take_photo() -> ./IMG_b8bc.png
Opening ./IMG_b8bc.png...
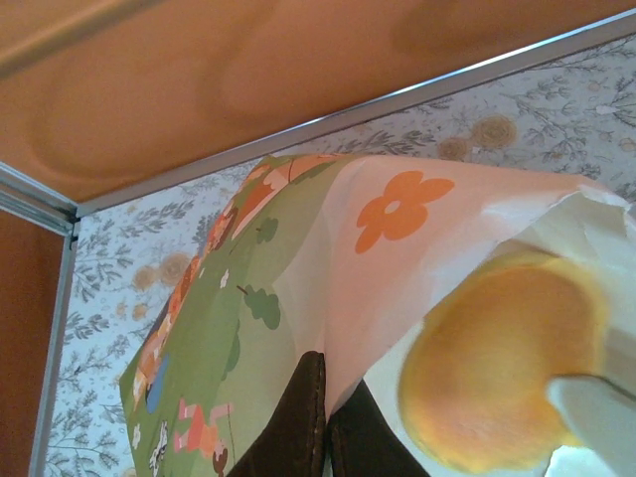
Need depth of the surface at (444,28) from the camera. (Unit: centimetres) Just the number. 38.4
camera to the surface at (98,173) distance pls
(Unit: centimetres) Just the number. 50.2
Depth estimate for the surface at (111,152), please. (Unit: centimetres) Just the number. 47.3
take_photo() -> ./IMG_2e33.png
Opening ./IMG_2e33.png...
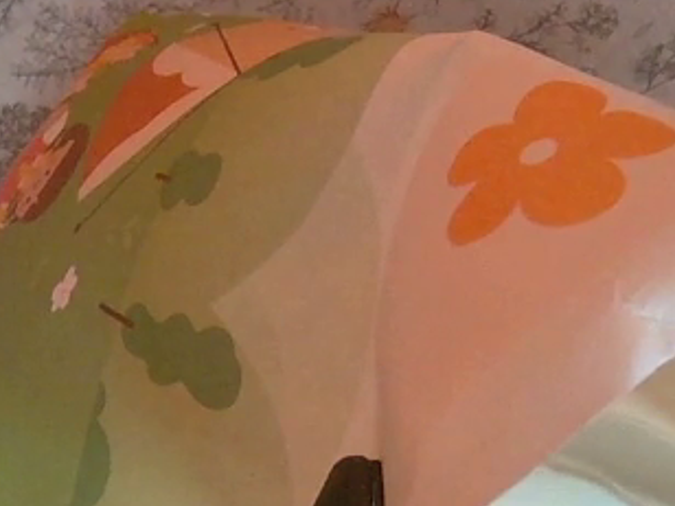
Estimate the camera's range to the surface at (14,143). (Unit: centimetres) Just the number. 36.5
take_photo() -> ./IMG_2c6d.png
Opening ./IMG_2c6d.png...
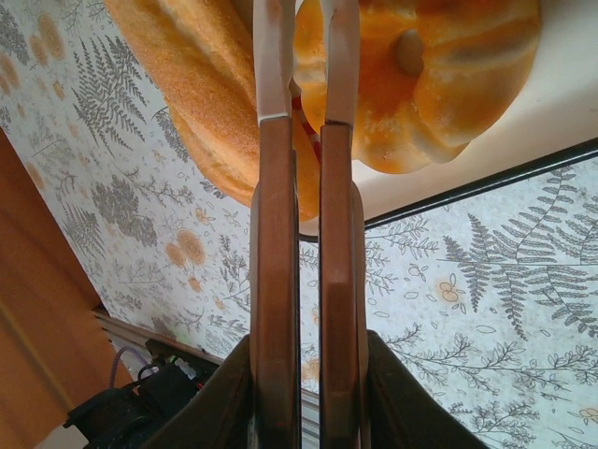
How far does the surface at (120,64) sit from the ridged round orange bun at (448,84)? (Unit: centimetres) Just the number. 28.3
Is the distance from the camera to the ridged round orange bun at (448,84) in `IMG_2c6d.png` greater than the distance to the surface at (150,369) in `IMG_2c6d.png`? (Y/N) N
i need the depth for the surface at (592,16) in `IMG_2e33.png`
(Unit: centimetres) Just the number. 36.7
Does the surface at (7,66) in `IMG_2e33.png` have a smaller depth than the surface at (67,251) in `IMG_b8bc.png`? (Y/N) Y
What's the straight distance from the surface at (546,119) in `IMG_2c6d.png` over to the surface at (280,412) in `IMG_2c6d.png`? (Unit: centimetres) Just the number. 14.5
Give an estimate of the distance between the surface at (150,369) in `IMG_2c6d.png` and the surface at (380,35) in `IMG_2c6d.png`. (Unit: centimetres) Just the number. 56.5
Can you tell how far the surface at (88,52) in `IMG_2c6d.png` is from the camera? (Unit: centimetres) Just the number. 31.7
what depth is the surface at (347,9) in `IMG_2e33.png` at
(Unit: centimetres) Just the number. 37.3
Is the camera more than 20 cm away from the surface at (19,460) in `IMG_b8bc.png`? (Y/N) Y
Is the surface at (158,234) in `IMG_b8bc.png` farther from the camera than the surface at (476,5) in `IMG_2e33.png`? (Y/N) Y
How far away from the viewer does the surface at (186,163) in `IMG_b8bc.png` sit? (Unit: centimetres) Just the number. 50.7
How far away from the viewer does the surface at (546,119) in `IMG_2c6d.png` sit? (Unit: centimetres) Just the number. 14.1
